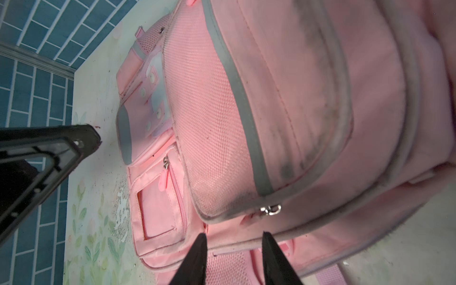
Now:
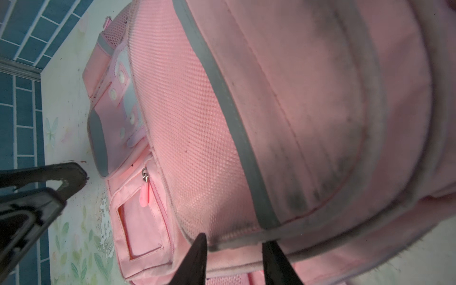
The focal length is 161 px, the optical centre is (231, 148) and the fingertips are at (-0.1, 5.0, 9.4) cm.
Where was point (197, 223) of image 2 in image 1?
[210, 198]
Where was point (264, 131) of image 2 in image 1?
[267, 117]
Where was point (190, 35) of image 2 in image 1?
[217, 45]
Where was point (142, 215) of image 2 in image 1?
[158, 199]
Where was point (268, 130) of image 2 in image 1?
[270, 117]
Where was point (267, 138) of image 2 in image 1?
[268, 122]
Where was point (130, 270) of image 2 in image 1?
[144, 249]
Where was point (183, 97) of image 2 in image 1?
[208, 94]
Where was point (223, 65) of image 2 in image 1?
[241, 68]
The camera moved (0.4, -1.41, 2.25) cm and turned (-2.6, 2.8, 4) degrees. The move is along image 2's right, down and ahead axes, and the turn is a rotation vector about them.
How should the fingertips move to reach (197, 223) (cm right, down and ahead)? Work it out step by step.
Match in image 1: (210, 198)
Lens distortion: small
Corrected for the turn = (210, 198) rotated by (2.6, -2.8, -4) degrees = (206, 192)
Parallax in y = 192 - 223 = -31 px
Pixels from centre = 192 - 148 = 44 px
Depth = (focal length × move down - pixels from centre × move ahead) / parallax = (161 × (-1.41) - 44 × 2.25) / (-31) = (-227.01 - 99) / (-31) = -326.01 / (-31) = 10.5 cm
Right of the camera ≈ -2.2 cm
Down from the camera ≈ 4.5 cm
Offset = (right, down, depth) - fingertips = (-2.2, 4.5, 10.5) - (-0.1, 5.0, 9.4) = (-2.1, -0.5, 1.1) cm
Between the fingers? maybe
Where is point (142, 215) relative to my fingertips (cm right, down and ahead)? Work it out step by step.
Match in image 1: (158, 199)
Lens distortion: small, but non-square pixels can throw off triangulation
Depth ≈ 20.7 cm
Right of the camera ≈ -11.6 cm
Down from the camera ≈ 8.0 cm
Offset = (right, down, depth) - fingertips = (-11.6, 8.0, 20.7) - (-0.1, 5.0, 9.4) = (-11.5, 3.0, 11.3) cm
Between the fingers? no
